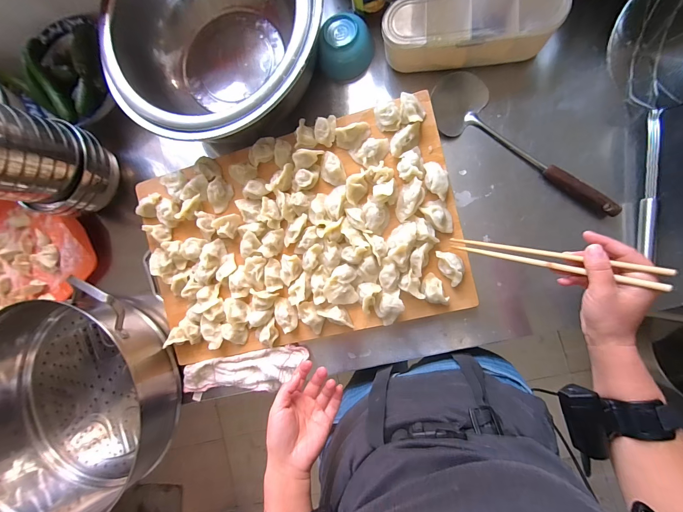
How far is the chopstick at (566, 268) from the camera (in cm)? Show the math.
Opposite edges: (455, 248), (668, 284)
Real size ≈ 27.5 cm
Apparent size = sqrt((668 - 455)^2 + (284 - 248)^2) = 216 px
Focal length ≈ 300 px
Depth = focal length * real size / apparent size = 300 * 27.5 / 216 = 38.2 cm
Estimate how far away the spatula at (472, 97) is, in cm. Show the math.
Opposite edges: (446, 74), (603, 217)
Real size ≈ 34.9 cm
Apparent size = sqrt((603 - 446)^2 + (217 - 74)^2) = 212 px
Depth = focal length * real size / apparent size = 300 * 34.9 / 212 = 49.4 cm
